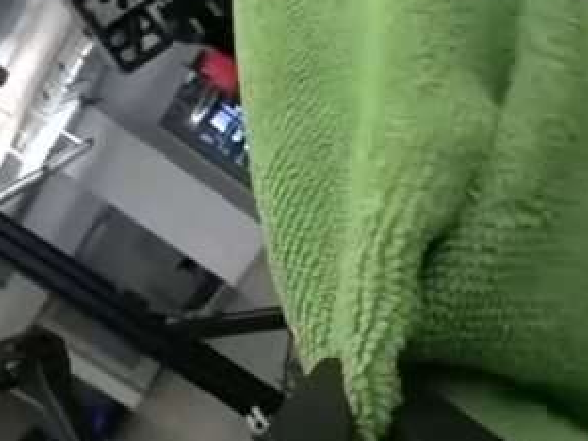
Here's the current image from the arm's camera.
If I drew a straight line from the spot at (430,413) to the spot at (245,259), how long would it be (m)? around 4.710 meters
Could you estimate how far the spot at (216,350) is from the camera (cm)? around 69.9 centimeters
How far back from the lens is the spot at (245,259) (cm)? around 476.7 centimeters
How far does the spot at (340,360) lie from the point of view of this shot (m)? around 0.098 meters
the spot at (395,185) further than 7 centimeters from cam yes
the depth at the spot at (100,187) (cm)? around 480.0 centimeters
